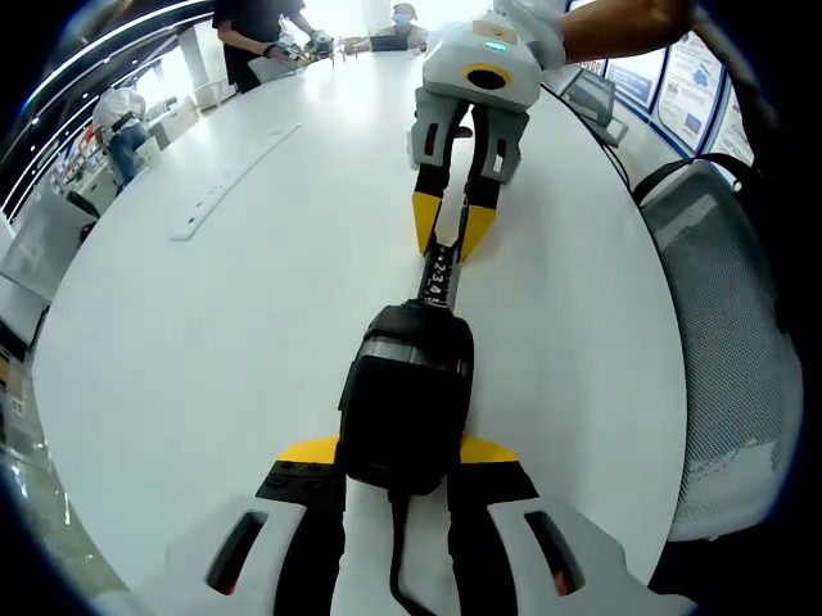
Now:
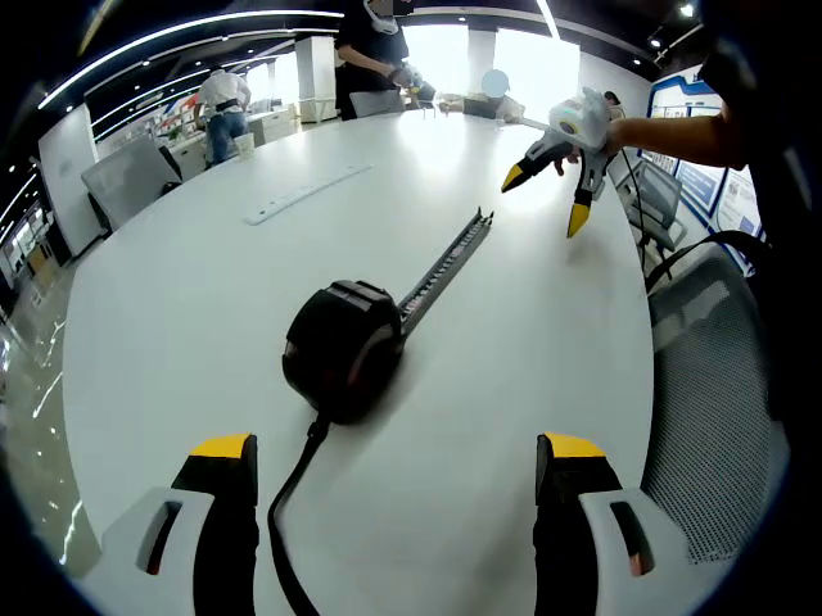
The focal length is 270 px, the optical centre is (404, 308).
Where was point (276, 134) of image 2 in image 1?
[179, 130]
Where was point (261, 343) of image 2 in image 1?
[263, 402]
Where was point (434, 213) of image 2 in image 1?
[396, 161]
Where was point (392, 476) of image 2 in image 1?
hidden
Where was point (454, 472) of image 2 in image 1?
[543, 461]
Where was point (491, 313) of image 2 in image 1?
[513, 271]
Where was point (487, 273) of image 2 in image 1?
hidden
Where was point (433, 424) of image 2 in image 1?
[508, 422]
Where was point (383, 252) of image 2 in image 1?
[359, 225]
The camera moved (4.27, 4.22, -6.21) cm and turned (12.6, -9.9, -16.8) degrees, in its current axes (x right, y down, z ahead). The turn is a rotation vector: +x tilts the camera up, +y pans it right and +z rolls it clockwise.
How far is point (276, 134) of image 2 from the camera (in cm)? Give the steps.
In image 1: (179, 130)
Lens distortion: too large to triangulate
Estimated depth: about 277.5 cm
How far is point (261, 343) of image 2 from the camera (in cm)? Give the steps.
In image 1: (263, 402)
Lens distortion: too large to triangulate
Estimated depth: about 22.8 cm
